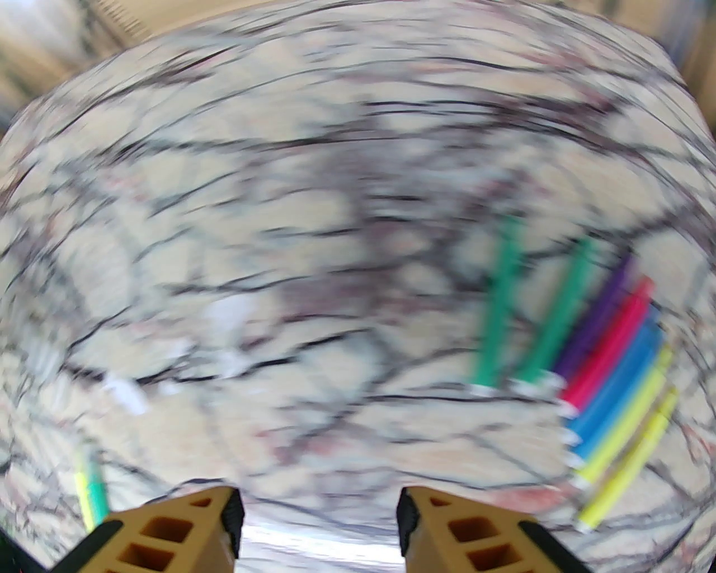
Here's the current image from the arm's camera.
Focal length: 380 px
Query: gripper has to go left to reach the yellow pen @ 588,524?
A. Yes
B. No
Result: B.
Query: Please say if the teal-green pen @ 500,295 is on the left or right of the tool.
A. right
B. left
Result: A.
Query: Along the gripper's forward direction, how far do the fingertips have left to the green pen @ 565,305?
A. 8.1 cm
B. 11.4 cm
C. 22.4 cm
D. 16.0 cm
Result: B.
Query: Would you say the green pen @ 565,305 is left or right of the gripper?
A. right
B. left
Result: A.
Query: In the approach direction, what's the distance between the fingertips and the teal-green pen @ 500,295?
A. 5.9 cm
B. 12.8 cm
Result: B.
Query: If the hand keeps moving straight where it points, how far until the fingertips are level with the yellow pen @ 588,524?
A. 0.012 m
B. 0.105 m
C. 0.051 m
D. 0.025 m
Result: A.
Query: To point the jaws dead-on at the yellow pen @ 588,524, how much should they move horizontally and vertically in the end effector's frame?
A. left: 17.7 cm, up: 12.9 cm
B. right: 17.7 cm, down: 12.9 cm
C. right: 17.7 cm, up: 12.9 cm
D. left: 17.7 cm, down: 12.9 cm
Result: B.
